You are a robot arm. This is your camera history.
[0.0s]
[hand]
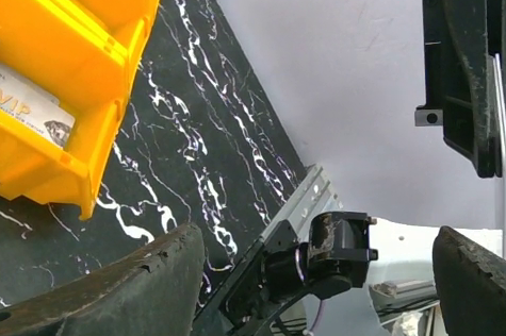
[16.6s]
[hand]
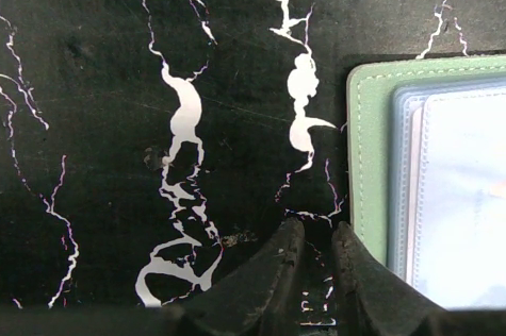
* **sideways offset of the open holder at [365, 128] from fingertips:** right by 1.5 cm
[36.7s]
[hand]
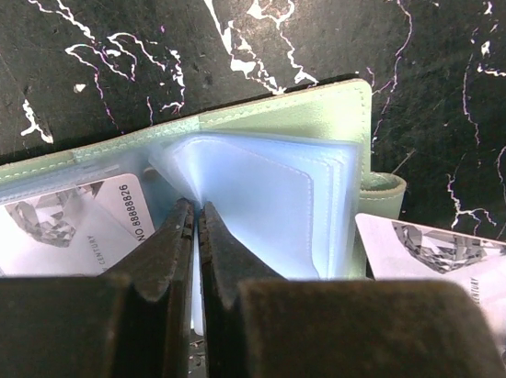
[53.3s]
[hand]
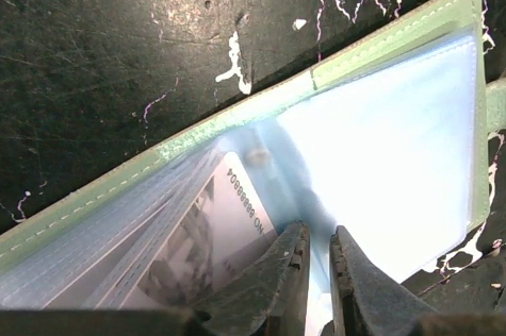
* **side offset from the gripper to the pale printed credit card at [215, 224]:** left by 2.4 cm
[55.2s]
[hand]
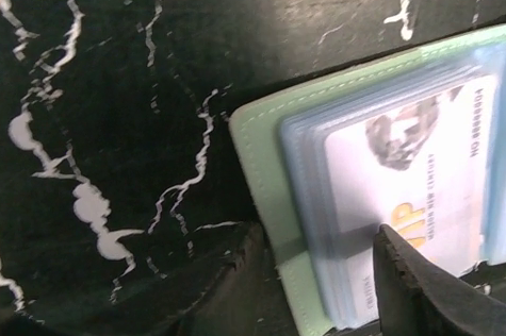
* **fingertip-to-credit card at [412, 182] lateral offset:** right by 3.0 cm
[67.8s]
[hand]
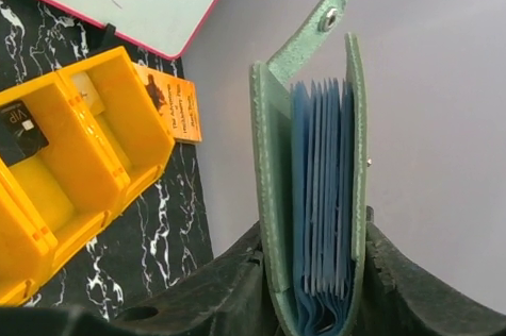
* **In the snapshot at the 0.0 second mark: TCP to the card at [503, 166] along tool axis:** 3.3 cm
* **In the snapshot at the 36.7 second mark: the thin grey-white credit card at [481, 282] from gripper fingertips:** 9.3 cm
